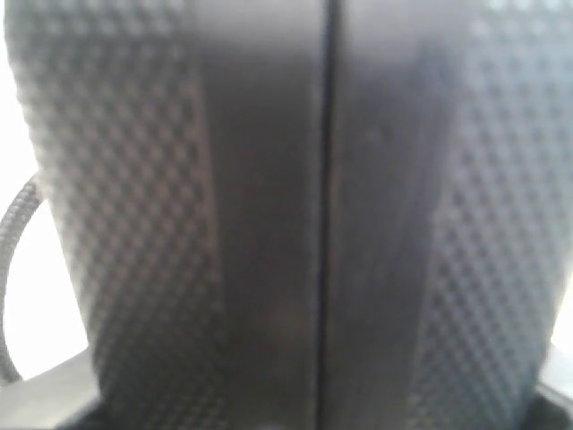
### Estimate depth: the surface at 199,30.
Approximately 4.4 centimetres.

### Tell me the distance between the camera and the surface at 231,311.
Approximately 5.8 centimetres.

### Give me the depth of the surface at 378,262.
Approximately 5.3 centimetres.

